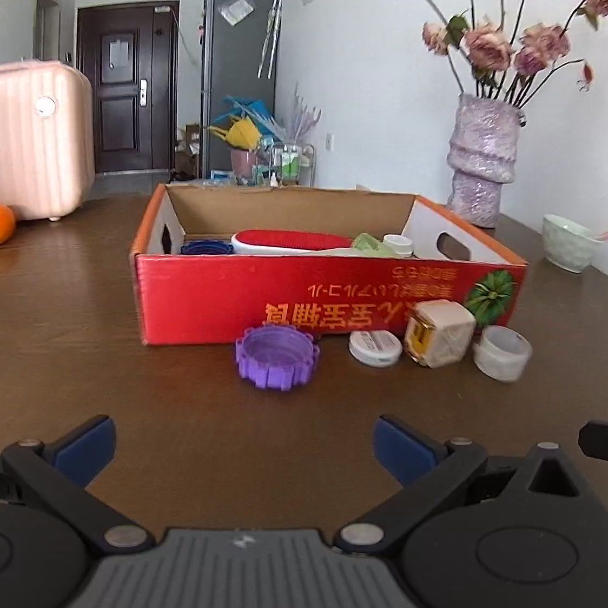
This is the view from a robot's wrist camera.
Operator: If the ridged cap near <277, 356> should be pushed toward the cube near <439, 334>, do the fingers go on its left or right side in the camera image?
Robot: left
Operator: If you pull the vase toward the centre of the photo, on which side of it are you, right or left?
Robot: left
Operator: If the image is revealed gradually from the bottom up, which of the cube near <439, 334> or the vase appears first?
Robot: the cube
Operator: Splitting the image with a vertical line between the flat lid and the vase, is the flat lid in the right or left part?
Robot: left
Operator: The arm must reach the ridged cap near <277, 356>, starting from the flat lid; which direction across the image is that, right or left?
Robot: left
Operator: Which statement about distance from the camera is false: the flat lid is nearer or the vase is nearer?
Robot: the vase is nearer
